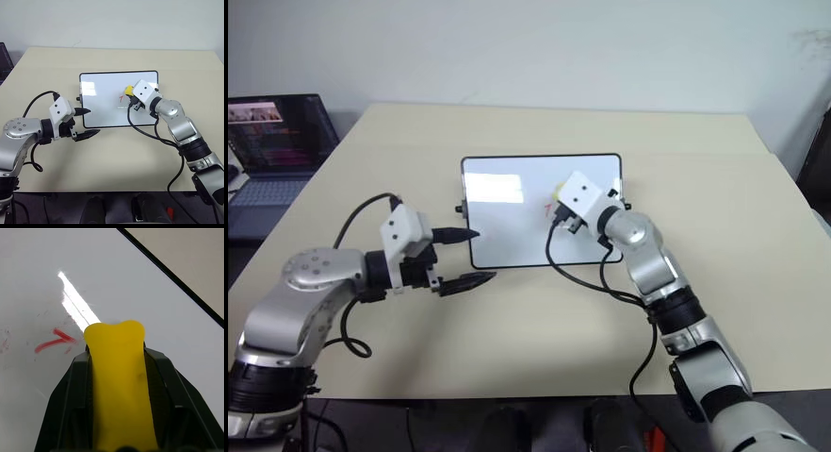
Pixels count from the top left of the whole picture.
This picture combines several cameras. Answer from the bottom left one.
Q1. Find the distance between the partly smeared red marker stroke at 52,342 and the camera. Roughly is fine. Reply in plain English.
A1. It's roughly 13 cm from the lens.

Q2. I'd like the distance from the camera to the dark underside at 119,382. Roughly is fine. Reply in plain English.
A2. I'd say 8 cm.

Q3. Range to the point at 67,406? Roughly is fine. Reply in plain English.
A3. About 6 cm.

